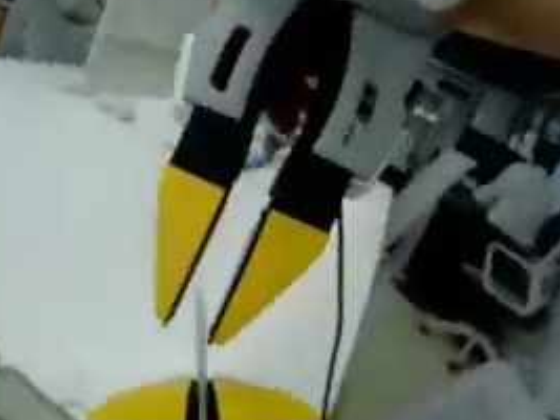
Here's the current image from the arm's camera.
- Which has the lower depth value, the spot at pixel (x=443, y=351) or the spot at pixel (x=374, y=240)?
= spot at pixel (x=374, y=240)
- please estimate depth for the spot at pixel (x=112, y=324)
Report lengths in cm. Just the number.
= 36.7
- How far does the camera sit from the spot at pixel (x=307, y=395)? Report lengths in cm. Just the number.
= 40.0
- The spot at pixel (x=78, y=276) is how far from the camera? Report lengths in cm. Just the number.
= 40.4
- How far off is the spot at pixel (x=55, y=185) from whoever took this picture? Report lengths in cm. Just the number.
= 55.1
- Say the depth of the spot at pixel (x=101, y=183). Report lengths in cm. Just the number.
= 63.2
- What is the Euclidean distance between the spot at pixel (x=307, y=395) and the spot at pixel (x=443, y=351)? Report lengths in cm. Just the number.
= 241.2
